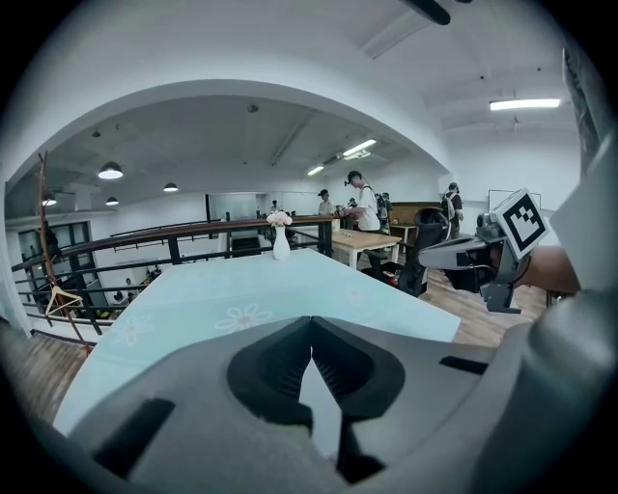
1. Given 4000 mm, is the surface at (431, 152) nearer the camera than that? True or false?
True
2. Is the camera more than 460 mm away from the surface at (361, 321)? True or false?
False
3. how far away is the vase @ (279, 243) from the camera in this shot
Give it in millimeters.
Around 850 mm
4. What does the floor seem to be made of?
Wood planks
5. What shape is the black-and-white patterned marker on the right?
Square
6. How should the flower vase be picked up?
Grip it gently around the body and keep it upright so it doesn't tip or break.
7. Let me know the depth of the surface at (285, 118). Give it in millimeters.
Around 2939 mm
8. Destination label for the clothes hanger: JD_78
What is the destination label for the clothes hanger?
The destination label for the clothes hanger is JD_78.
